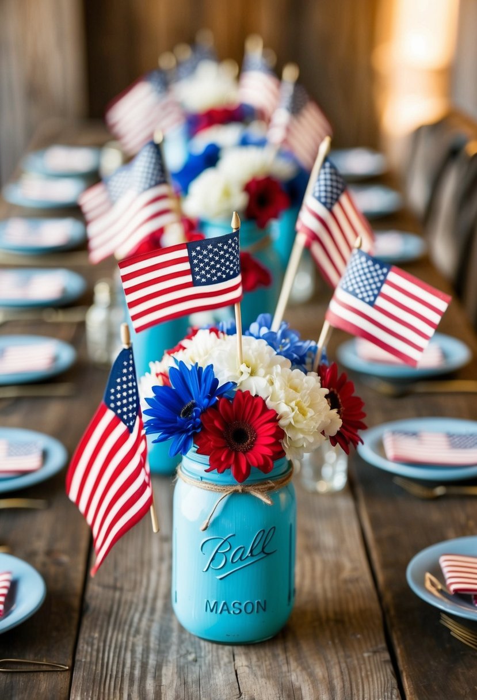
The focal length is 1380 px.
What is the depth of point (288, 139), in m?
2.235
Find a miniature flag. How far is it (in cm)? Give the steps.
Pixel: (113, 463)
Opposite edges: (94, 574), (127, 347)
Size in the image = √((127 - 94)² + (574 - 347)²) = 229 px
Actual size ≈ 20.5 cm
Depth = focal length × actual size / size in the image = 1380 × 20.5 / 229 = 123.5 cm
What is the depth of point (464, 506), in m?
1.458
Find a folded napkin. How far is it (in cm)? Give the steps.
Pixel: (389, 359)
Opposite edges: (356, 350), (445, 359)
Size in the image = √((445 - 356)² + (359 - 350)²) = 89 px
Actual size ≈ 11.9 cm
Depth = focal length × actual size / size in the image = 1380 × 11.9 / 89 = 184.5 cm
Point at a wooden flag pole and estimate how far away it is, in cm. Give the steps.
Pixel: (127, 346)
Opposite edges: (123, 323), (155, 532)
Size in the image = √((155 - 123)² + (532 - 323)²) = 211 px
Actual size ≈ 18.1 cm
Depth = focal length × actual size / size in the image = 1380 × 18.1 / 211 = 118.4 cm
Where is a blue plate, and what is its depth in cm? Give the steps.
Pixel: (405, 371)
Opposite edges: (342, 364), (470, 357)
Size in the image = √((470 - 342)² + (364 - 357)²) = 128 px
Actual size ≈ 17.0 cm
Depth = focal length × actual size / size in the image = 1380 × 17.0 / 128 = 183.3 cm
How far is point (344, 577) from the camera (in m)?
1.336
